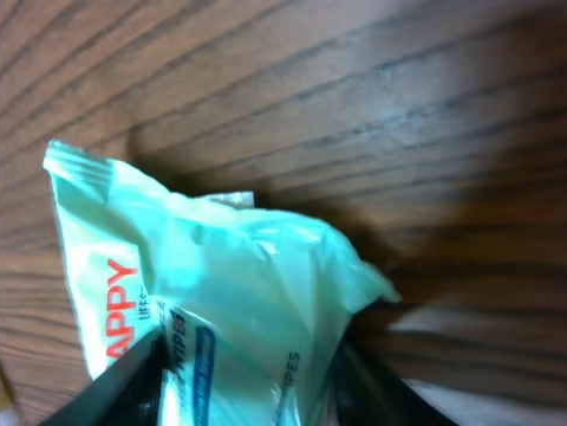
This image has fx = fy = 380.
> How far are pixel (462, 257) and pixel (95, 72) from each other? Give it in millimeters. Roughly is fine. Return JSON.
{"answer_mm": 100}
> Pixel (252, 399) is how far from pixel (45, 206)? Give it in millimeters. Roughly is fine. Return JSON.
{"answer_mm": 101}
> For this image, determine the depth of pixel (43, 189). Give it in millimeters. Roughly is fine. Return JSON.
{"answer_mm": 125}
> For this image, determine the depth of pixel (45, 206). Give it in millimeters. Roughly is fine. Return JSON.
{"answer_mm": 128}
> Can you tell how far pixel (95, 72) is from the camera? Give it in millimeters. Roughly is fine. Return JSON.
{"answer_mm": 99}
> Depth to pixel (272, 241), please. Give it in millimeters. Roughly is fine. Return JSON.
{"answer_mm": 79}
> How far away does pixel (252, 399) sit from the point where this was shot? Give it in millimeters. Roughly is fine. Return JSON.
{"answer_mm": 76}
> Estimate, in the real 3D scene, the distance from pixel (43, 189) to pixel (272, 241). Give it in millimeters. Roughly is fine. Return JSON.
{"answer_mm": 94}
